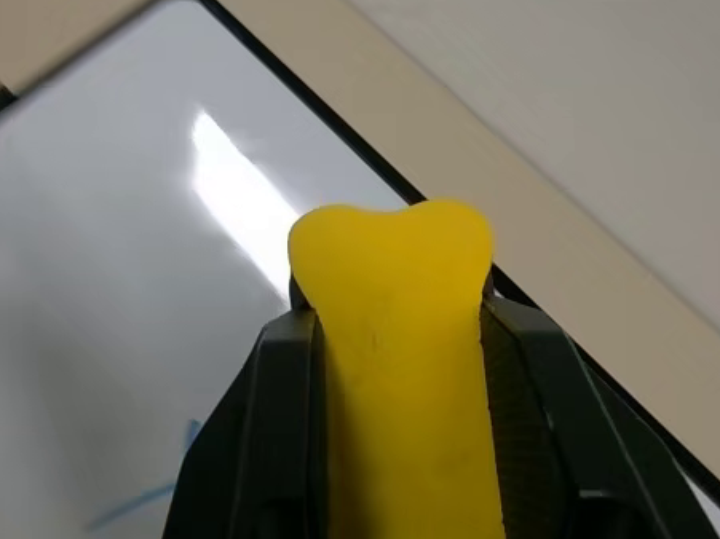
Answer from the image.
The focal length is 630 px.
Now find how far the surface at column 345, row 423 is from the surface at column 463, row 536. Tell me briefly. I get 22 millimetres.
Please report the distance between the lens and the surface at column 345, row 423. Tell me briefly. 89 millimetres.
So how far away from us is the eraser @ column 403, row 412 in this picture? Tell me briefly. Around 90 millimetres.
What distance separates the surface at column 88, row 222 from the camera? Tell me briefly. About 182 millimetres from the camera.
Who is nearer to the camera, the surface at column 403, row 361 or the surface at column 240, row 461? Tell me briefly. I'd say the surface at column 240, row 461.
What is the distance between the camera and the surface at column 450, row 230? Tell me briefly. 102 millimetres or so.
